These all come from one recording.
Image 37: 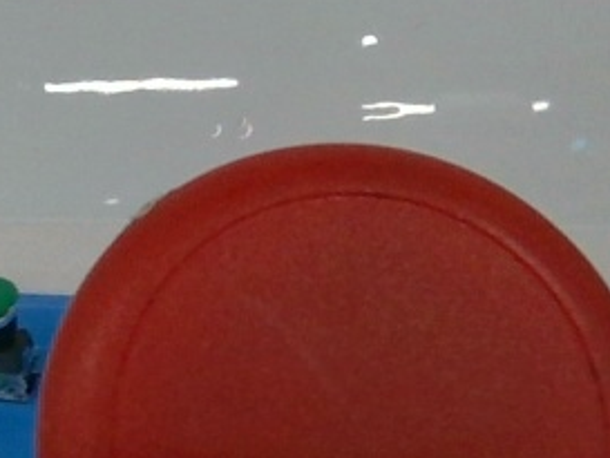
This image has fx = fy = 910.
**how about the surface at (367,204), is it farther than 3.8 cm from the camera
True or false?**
true

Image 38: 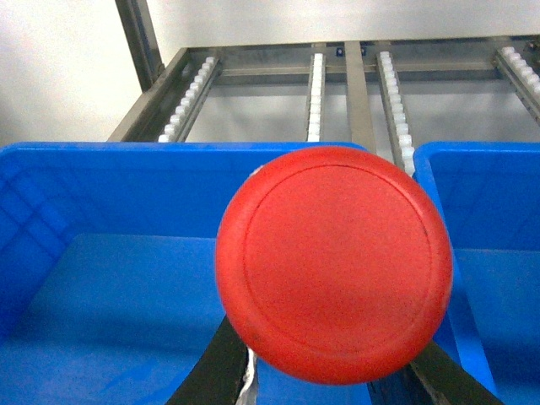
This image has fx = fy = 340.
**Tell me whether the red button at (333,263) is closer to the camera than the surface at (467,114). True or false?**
true

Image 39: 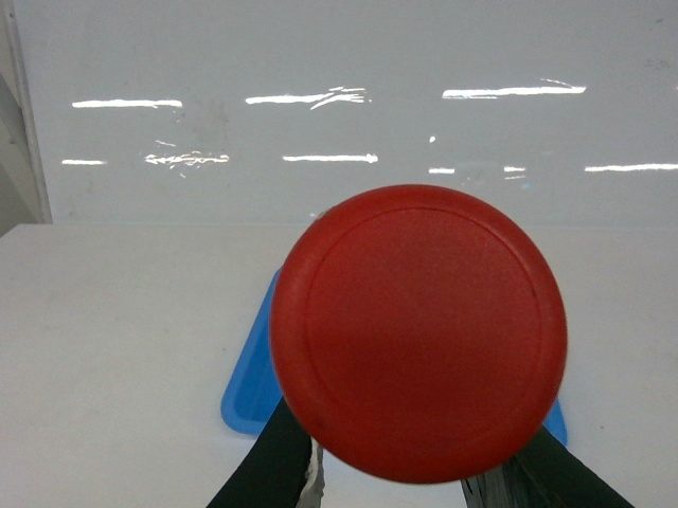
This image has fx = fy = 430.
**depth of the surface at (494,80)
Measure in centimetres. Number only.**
64.2

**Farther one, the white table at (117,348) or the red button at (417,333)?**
white table

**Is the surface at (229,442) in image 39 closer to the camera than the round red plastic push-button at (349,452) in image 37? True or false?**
false

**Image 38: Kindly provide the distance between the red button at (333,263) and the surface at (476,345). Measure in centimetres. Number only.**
19.6

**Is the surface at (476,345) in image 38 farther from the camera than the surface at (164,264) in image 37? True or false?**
true

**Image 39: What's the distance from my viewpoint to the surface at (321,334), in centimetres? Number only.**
6.1

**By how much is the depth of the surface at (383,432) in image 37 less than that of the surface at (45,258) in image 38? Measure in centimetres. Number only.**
39.1

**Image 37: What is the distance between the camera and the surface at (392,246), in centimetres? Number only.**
6.4

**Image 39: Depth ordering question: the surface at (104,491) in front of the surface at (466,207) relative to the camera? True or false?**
false

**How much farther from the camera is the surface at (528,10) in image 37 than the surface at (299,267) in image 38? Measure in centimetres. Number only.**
64.5

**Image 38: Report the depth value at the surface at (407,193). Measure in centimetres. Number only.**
6.4

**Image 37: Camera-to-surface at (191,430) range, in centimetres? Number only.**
6.0

